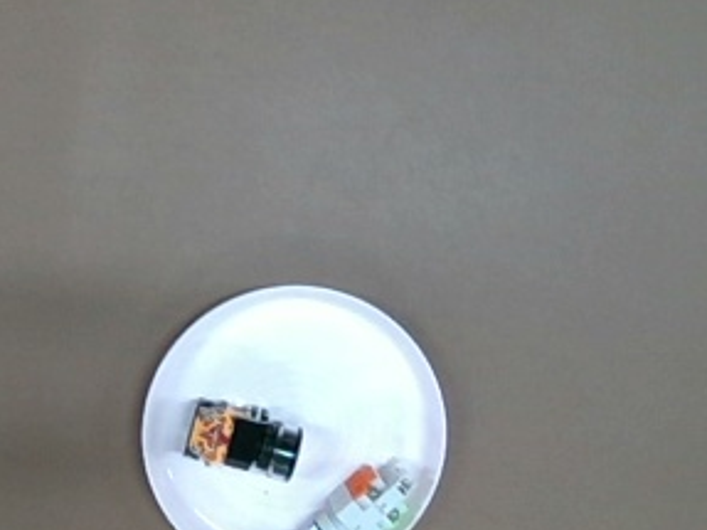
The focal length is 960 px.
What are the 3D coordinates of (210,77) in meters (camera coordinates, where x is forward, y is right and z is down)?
(0.573, -0.086, -0.112)

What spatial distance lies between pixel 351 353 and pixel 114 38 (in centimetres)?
23.7

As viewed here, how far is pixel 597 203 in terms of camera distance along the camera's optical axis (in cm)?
61.2

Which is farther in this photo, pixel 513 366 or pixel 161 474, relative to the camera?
pixel 513 366

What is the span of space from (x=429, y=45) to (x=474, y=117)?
0.050 meters

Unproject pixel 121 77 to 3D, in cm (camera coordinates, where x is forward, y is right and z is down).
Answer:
(56.5, -13.9, -11.2)

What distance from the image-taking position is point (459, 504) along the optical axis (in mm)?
610

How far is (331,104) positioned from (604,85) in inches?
6.47

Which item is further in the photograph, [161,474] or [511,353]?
[511,353]

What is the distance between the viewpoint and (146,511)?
58.0 cm

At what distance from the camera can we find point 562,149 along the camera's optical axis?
607 mm

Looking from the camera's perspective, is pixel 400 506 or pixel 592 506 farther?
pixel 592 506

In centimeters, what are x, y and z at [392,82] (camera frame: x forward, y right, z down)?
(59.0, 2.1, -10.8)

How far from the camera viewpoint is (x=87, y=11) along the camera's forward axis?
0.560 m

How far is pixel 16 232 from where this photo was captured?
559 millimetres

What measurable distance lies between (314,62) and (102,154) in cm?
13.8

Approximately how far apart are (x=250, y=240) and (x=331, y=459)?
0.476 feet

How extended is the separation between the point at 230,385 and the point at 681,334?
280 mm

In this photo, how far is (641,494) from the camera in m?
0.627

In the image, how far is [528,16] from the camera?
600 millimetres

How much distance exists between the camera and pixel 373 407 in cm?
59.3
